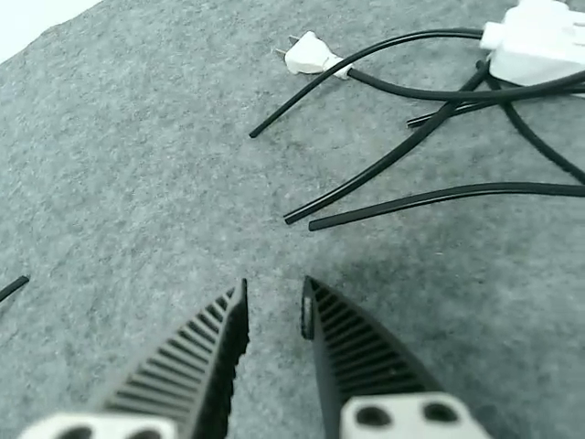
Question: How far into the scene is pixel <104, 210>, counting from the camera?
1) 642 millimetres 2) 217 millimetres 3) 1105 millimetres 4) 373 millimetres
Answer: 2) 217 millimetres

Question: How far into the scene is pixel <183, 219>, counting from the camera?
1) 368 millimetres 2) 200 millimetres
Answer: 2) 200 millimetres

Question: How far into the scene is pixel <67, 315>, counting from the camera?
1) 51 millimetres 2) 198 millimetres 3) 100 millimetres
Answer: 2) 198 millimetres

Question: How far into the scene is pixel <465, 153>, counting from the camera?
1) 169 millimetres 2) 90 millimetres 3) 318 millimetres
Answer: 1) 169 millimetres

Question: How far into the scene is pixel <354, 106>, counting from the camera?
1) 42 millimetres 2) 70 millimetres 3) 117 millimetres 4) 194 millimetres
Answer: 4) 194 millimetres

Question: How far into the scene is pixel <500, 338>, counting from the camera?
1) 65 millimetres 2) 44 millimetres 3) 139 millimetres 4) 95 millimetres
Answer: 3) 139 millimetres

